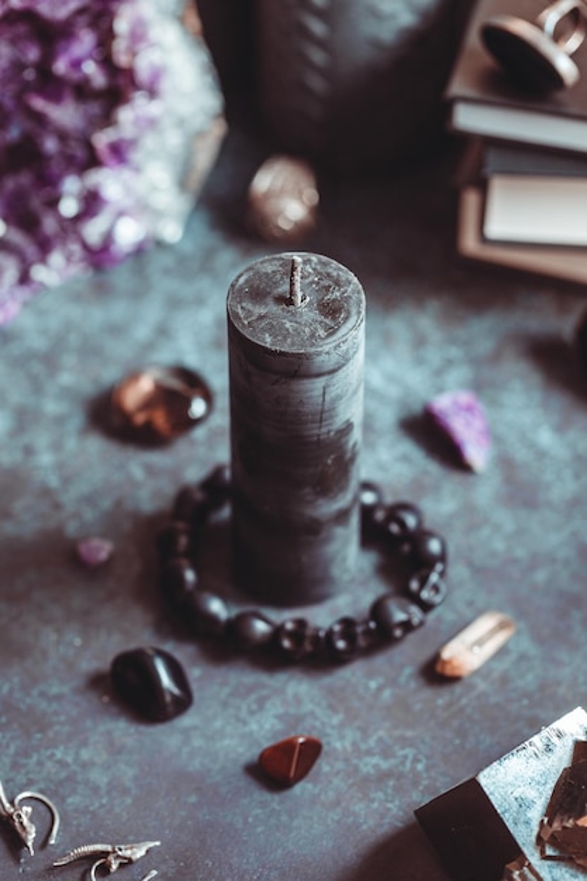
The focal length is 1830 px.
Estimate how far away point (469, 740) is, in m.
0.487
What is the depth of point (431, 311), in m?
0.592
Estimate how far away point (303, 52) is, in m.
0.598
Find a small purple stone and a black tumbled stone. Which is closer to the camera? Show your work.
Small purple stone: at (463, 425), depth ≈ 55.0 cm
Black tumbled stone: at (151, 683), depth ≈ 48.5 cm
Depths: 48.5 < 55.0
Closer to the camera: black tumbled stone
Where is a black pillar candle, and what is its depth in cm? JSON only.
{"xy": [294, 425], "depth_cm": 46.0}
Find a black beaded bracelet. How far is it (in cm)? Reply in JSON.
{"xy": [300, 632], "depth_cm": 50.1}
